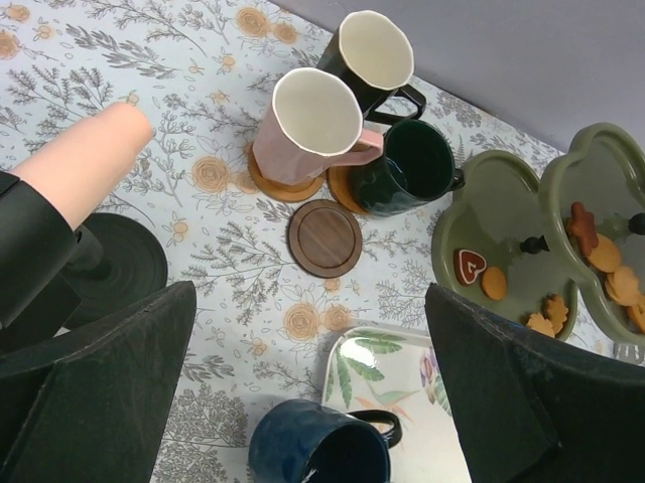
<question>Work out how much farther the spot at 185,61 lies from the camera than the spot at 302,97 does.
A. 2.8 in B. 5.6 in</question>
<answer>A. 2.8 in</answer>
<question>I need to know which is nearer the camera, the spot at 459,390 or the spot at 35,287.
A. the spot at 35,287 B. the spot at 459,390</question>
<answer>B. the spot at 459,390</answer>
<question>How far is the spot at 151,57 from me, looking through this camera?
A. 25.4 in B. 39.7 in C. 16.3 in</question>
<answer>C. 16.3 in</answer>
